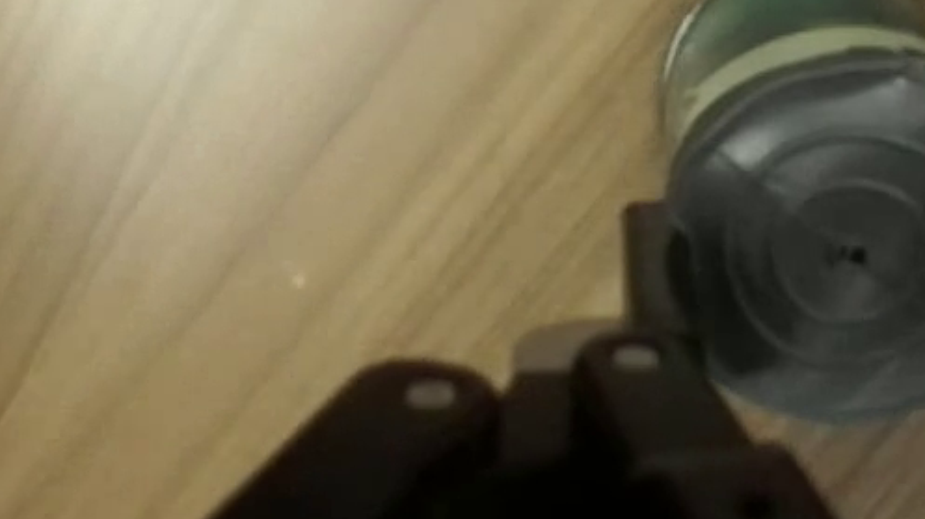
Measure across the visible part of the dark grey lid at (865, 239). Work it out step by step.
True span ≈ 4.2 cm
Opposite edges: (826, 58), (903, 410)
Span in pixels = √((903 − 826)² + (410 − 58)²) = 360 px
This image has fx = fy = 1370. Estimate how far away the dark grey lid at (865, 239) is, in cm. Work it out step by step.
Depth = focal length × true span / span in pixels = 1370 × 4.2 / 360 = 16.0 cm
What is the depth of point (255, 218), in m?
0.24
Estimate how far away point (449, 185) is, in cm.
23.4
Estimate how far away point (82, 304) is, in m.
0.24
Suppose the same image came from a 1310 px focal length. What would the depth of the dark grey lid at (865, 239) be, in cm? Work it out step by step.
Depth = focal length × true span / span in pixels = 1310 × 4.2 / 360 = 15.3 cm
